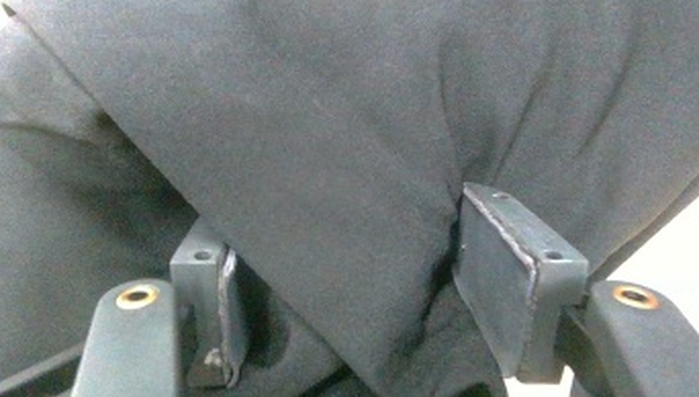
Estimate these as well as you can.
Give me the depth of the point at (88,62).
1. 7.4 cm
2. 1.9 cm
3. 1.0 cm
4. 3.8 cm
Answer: 1
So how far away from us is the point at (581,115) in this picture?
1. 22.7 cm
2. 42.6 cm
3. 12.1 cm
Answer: 3
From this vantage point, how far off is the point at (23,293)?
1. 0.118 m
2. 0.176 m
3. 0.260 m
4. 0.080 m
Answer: 4
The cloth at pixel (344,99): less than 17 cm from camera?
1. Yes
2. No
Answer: 1
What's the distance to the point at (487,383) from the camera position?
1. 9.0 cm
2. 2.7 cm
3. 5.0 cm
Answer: 1
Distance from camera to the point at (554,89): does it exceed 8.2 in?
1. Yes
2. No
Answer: 2
